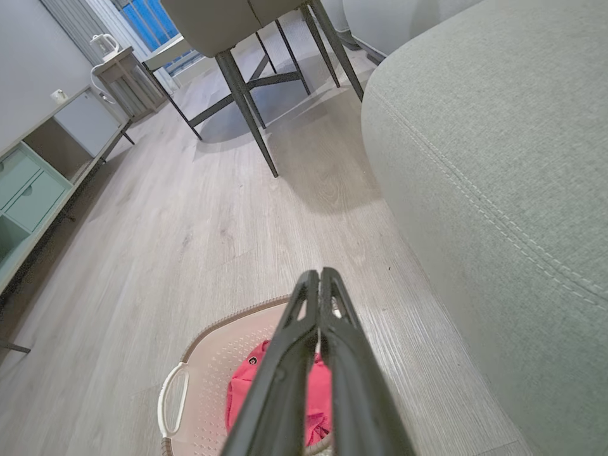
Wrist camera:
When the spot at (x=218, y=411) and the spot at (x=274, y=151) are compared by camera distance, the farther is the spot at (x=274, y=151).
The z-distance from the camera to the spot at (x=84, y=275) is 1.31 m.
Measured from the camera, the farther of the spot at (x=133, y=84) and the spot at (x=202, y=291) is the spot at (x=133, y=84).
